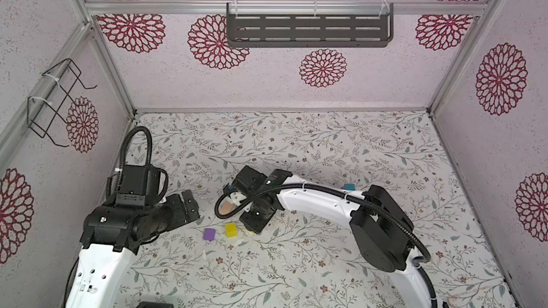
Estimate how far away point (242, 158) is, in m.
1.097
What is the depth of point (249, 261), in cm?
87.3
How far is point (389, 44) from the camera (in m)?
0.943
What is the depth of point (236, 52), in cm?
109.1
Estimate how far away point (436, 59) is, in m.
1.118
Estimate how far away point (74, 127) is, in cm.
92.9
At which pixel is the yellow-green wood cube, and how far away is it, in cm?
(231, 230), 91.9 cm
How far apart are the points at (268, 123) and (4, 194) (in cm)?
79.3
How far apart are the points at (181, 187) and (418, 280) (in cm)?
71.2
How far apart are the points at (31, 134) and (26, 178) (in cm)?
11.4
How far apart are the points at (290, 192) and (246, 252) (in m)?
0.336
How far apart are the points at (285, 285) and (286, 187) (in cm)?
33.0
